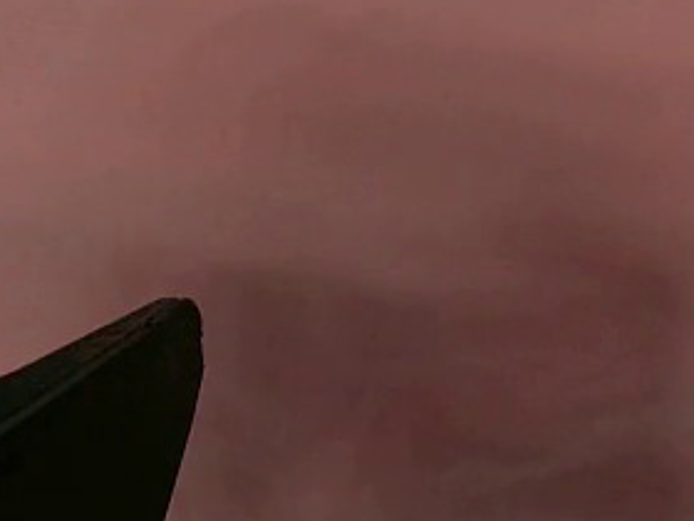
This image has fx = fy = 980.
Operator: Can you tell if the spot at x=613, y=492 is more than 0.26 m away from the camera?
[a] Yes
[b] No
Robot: b
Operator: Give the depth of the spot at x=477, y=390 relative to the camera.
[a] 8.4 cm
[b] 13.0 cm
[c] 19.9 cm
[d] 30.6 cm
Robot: c
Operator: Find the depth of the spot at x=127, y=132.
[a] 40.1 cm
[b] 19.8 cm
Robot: b
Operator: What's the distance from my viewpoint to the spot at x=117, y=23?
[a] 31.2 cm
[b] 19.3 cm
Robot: b
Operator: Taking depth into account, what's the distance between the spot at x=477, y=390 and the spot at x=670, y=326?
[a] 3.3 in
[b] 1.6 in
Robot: b
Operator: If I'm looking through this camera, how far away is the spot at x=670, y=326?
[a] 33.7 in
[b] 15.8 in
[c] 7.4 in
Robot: c
